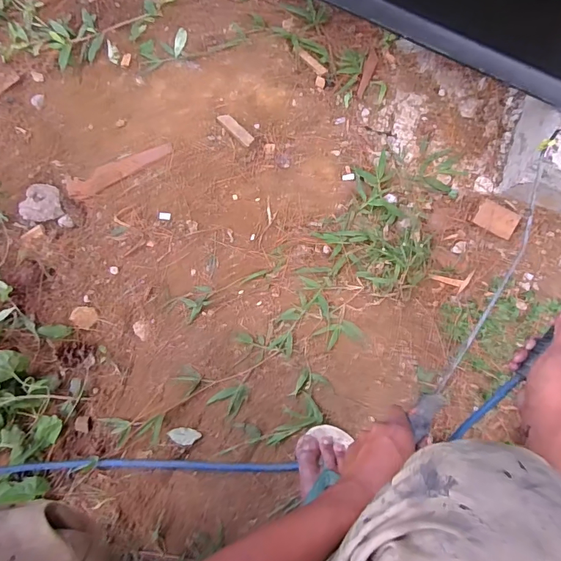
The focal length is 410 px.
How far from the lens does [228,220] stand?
2.313 ft

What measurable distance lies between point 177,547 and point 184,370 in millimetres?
257

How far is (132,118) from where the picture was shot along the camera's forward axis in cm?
73.6

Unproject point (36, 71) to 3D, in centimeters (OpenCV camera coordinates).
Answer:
(-46.1, -39.6, 78.3)

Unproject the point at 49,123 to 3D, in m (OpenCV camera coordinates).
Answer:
(-0.429, -0.291, 0.766)

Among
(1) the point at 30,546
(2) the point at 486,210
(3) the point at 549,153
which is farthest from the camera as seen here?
(2) the point at 486,210

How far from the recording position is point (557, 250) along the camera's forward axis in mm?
694

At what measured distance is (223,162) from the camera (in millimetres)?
715

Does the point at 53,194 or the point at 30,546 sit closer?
the point at 30,546

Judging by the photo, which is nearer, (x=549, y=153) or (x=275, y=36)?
(x=549, y=153)

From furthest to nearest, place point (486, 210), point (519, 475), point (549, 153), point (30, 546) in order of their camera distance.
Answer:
1. point (486, 210)
2. point (549, 153)
3. point (30, 546)
4. point (519, 475)

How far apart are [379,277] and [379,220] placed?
0.105 meters

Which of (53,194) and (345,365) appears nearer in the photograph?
(345,365)

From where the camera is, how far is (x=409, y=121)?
724mm

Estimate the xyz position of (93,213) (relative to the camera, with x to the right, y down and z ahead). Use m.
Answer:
(-0.331, -0.118, 0.730)

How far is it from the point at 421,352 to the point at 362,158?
0.345 metres

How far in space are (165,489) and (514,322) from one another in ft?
2.013

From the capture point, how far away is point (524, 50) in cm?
75.3

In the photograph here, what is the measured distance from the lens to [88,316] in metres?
0.700

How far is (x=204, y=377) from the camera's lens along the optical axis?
66.1 centimetres

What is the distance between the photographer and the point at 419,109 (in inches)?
28.69

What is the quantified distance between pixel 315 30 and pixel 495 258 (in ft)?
1.697

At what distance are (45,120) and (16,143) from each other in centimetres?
6.8
